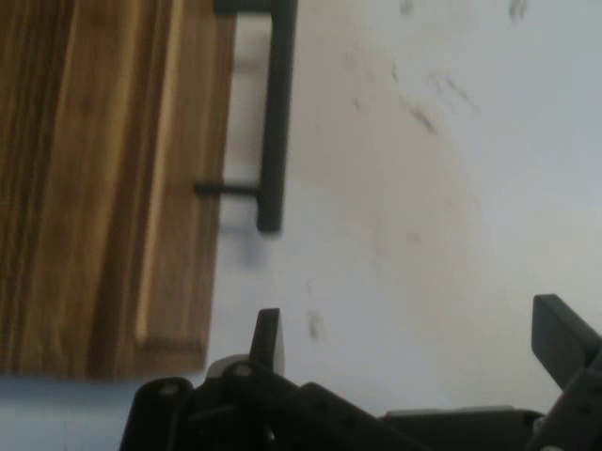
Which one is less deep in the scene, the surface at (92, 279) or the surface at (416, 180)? surface at (92, 279)
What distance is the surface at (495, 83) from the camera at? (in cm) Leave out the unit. 41.7
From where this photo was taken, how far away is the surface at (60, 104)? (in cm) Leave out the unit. 29.8
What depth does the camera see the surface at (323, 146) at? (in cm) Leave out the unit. 42.3
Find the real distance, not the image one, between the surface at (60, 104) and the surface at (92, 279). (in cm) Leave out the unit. 9.4
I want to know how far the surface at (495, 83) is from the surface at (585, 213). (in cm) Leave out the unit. 11.2
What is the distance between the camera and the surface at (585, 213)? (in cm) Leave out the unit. 38.9
